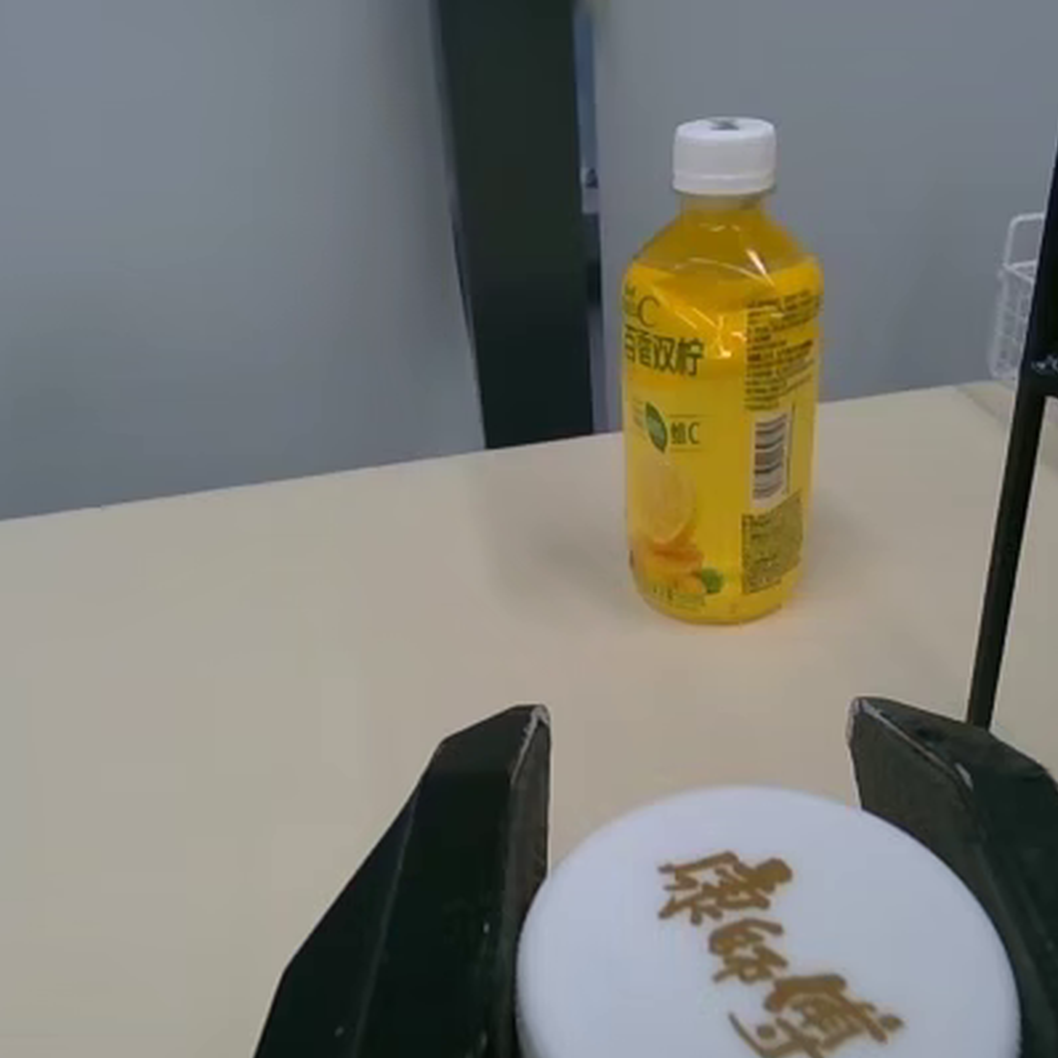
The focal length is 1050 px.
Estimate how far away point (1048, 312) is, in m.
0.153
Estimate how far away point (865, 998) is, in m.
0.062
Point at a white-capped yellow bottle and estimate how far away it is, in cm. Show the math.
Pixel: (766, 1000)
Endpoints: (519, 1031), (1016, 1031)
Size in pixels = 1016 - 519 = 497 px
Actual size ≈ 2.9 cm
Depth = focal length · actual size / size in pixels = 1050 · 2.9 / 497 = 6.1 cm
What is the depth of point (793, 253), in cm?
31.4
